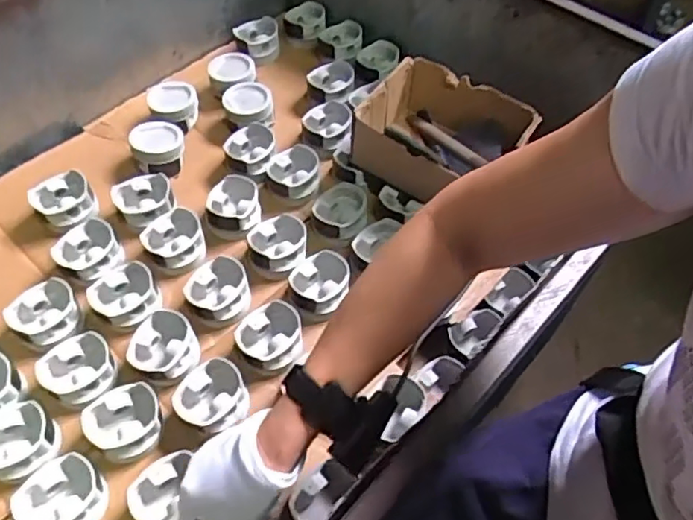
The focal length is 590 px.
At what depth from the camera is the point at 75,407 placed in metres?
0.674

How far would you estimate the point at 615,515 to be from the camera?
396mm

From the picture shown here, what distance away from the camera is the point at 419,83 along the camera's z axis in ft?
2.778

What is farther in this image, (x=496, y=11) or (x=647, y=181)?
(x=496, y=11)

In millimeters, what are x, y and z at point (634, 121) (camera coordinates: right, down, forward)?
(145, -70, 298)

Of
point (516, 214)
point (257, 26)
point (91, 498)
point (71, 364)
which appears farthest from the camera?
point (257, 26)

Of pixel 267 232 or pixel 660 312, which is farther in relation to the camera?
pixel 660 312

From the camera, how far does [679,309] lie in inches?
45.39

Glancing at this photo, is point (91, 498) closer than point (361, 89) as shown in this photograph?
Yes

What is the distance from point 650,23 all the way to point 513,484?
1458 mm

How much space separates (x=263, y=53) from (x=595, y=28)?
0.532m

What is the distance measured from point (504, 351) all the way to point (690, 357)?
18.3cm

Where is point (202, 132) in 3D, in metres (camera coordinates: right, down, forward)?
(-0.231, -0.204, 0.953)

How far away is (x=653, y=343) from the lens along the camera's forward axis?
115.6cm

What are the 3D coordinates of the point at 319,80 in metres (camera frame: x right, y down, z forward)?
(-0.043, -0.286, 0.944)

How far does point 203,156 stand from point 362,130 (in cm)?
28.2

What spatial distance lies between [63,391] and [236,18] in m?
0.676

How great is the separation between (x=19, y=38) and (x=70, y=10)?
8.0cm

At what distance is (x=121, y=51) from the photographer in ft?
3.063

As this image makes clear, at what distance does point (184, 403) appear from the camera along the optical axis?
664 millimetres

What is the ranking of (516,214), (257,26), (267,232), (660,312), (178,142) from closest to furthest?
(516,214) < (267,232) < (178,142) < (257,26) < (660,312)

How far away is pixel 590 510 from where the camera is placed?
0.415 metres

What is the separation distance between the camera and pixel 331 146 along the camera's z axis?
0.890m
